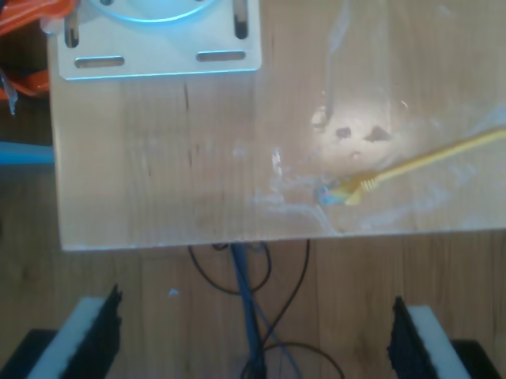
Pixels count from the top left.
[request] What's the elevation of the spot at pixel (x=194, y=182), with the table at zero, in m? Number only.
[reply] 0.000
